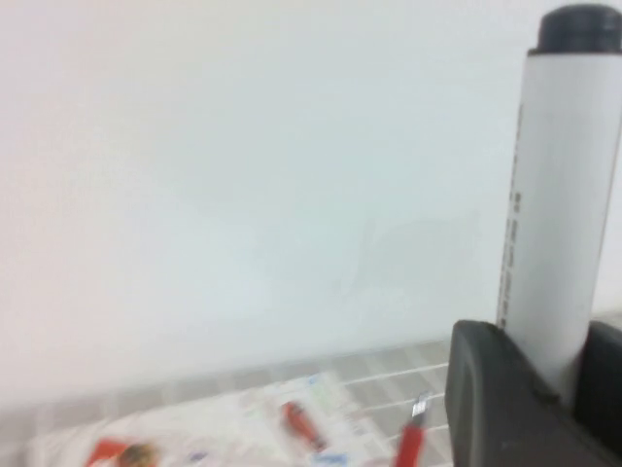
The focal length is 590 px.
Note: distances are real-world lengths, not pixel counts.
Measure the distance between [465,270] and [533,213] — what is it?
0.507 metres

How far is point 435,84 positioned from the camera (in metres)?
0.489

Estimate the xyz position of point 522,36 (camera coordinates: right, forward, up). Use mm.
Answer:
(182, 498, 172)

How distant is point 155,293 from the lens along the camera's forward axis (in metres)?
0.477

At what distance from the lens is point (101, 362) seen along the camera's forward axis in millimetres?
481

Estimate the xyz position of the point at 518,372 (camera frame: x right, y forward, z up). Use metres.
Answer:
(0.032, 0.090, -0.020)

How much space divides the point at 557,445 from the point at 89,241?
1.359 ft

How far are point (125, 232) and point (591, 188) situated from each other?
0.391 meters

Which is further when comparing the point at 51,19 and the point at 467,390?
the point at 51,19

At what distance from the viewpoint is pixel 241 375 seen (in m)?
0.542

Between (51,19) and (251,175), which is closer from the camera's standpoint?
(51,19)

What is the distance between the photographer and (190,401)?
505 millimetres

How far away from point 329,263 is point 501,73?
8.66 inches

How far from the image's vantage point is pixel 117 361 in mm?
487

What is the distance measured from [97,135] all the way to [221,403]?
0.243 meters

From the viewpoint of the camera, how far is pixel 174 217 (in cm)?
45.5

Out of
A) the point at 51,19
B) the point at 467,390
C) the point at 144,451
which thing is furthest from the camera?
the point at 144,451

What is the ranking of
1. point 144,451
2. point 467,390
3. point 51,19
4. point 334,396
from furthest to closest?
point 334,396
point 144,451
point 51,19
point 467,390

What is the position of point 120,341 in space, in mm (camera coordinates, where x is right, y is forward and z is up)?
(-150, 481, -81)

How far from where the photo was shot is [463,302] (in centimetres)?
61.0

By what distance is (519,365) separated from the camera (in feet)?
0.303

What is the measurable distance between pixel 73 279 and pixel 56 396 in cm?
10.5

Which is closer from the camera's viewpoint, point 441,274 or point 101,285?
point 101,285
